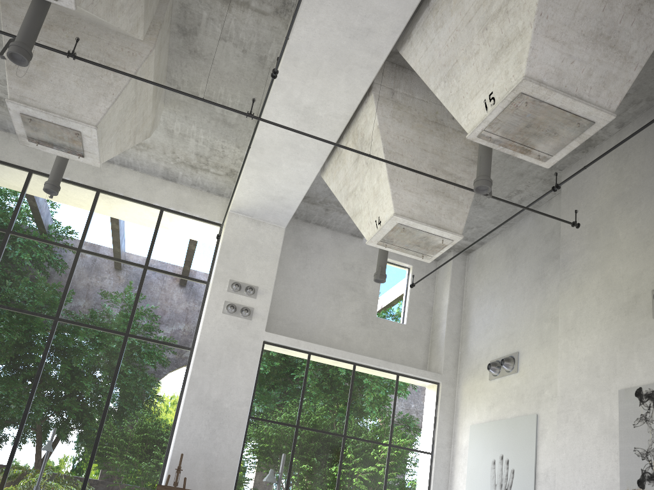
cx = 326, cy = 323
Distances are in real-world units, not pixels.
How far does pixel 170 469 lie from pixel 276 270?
505cm

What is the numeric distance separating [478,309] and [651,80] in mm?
6359

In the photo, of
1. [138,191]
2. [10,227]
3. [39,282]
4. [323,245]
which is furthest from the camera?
[39,282]

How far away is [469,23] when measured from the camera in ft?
21.7

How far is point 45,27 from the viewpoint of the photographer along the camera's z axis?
303 inches

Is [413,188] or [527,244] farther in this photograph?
[527,244]

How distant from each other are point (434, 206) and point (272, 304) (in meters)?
6.12

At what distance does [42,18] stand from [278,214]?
720 cm

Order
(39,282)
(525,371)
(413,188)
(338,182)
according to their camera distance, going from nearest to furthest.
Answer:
(413,188), (338,182), (525,371), (39,282)

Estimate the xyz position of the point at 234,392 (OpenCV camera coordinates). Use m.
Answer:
(-2.02, 1.51, 12.22)

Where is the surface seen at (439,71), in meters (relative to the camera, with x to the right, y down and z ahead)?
(1.46, -3.27, 7.28)

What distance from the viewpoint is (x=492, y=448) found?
1193 centimetres

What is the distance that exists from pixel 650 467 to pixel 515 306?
535 centimetres

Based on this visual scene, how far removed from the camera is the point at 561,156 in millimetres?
6819

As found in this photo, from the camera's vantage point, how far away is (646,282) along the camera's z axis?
27.9 feet

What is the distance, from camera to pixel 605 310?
9163 mm

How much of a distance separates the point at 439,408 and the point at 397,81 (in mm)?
7724

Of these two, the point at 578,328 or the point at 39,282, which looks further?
the point at 39,282

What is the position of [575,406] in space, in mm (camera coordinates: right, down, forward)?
(4112, 1379, 9296)

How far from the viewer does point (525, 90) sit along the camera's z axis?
19.4ft

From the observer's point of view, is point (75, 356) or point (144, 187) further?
point (75, 356)

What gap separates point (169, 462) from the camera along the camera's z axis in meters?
11.4

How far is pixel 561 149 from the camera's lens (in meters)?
6.70
